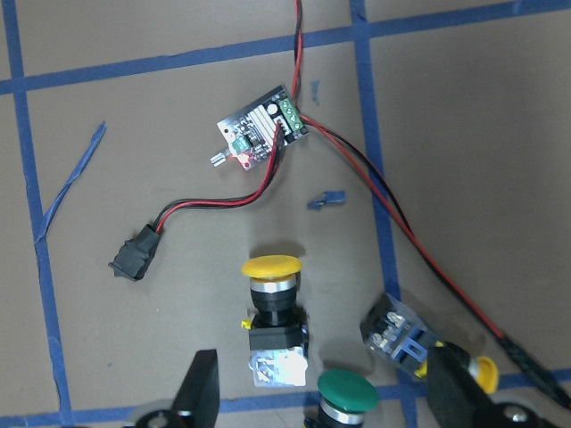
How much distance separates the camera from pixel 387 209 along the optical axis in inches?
10.74

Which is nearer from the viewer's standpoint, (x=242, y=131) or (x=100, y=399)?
(x=242, y=131)

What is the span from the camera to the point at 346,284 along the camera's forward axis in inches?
10.99

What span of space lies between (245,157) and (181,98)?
61mm

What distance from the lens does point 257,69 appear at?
0.275 metres

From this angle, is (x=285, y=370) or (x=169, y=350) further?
(x=169, y=350)

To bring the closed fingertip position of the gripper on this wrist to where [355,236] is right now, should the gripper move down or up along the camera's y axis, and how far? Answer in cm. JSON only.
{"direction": "up", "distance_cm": 4.3}

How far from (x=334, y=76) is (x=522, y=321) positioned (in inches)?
7.98

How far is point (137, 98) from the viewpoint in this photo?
28.3 centimetres

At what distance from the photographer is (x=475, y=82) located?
266mm

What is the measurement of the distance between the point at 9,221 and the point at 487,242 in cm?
33.0

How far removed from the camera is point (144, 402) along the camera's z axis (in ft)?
0.958

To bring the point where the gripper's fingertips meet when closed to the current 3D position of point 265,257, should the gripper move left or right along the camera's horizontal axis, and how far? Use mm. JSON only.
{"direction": "left", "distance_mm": 27}

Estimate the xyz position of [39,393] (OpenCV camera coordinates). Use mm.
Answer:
(-180, 129, 298)

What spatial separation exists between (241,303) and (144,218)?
0.293ft

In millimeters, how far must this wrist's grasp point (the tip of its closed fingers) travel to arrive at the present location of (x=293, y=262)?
101

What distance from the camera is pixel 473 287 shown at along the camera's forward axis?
272 mm

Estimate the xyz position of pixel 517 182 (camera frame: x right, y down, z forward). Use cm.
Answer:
(14.8, -2.2, 26.7)

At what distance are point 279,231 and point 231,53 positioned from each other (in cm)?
12.3

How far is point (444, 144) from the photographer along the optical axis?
0.883 ft

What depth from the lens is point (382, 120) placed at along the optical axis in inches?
10.69

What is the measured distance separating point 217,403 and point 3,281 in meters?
0.235

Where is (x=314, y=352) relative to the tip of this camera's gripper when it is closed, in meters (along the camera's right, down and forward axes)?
(0.006, 0.037, 0.124)

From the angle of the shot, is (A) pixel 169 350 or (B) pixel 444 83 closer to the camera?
(B) pixel 444 83

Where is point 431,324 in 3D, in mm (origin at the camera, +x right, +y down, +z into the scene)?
(95, 72, 275)
